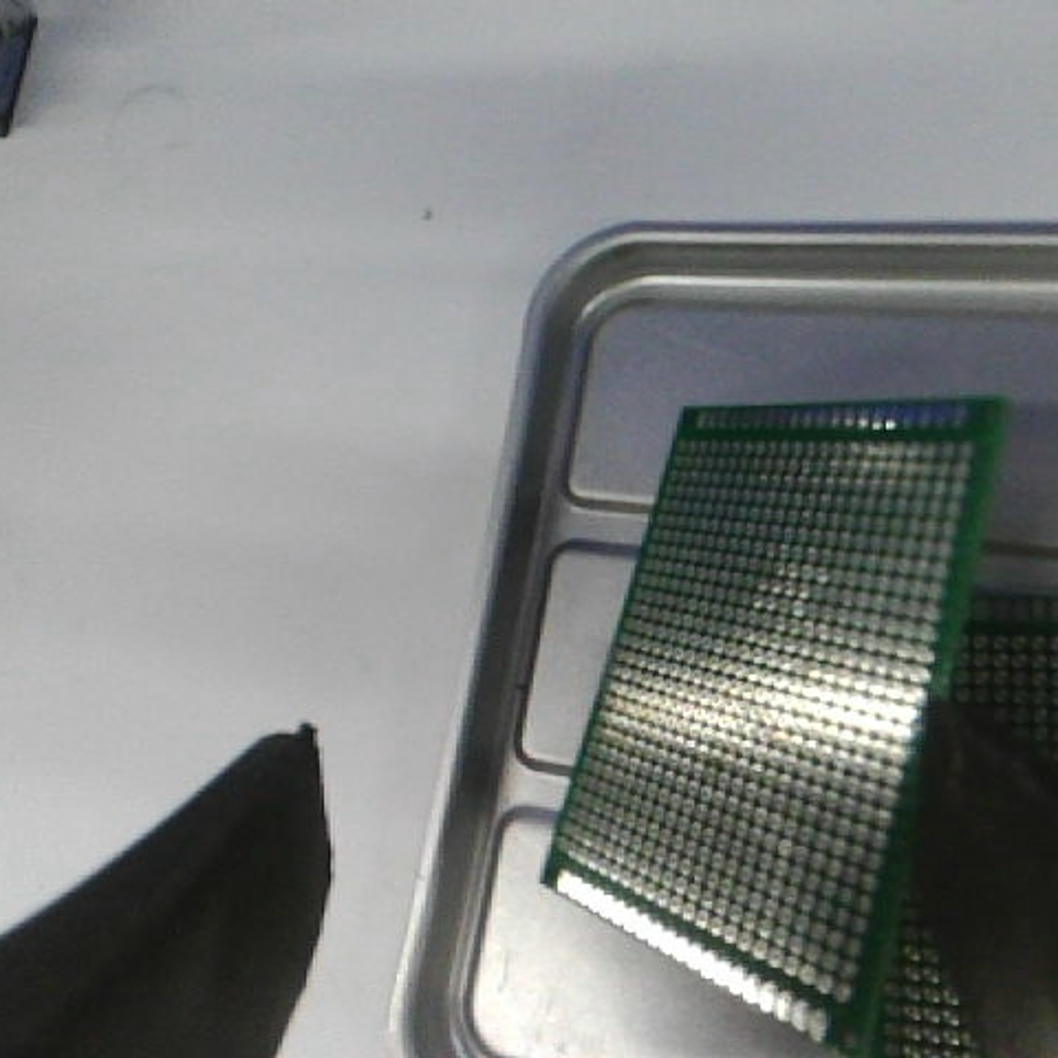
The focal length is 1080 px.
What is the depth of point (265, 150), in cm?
21.6
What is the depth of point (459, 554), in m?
0.183
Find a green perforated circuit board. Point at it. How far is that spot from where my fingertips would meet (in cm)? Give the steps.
Where the fingertips would meet: at (620, 799), depth ~ 11.7 cm
Green perforated circuit board: at (735, 821), depth ~ 13.4 cm
Forward = object depth - fingertip depth = 13.4 - 11.7 = 1.7 cm
Right of the fingertips ~ 1.4 cm
Down from the fingertips ~ 0.7 cm
Distance = sqrt(forward**2 + right**2 + down**2) = sqrt(1.7**2 + 1.4**2 + 0.7**2) = 2.3 cm
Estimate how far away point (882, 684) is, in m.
0.126
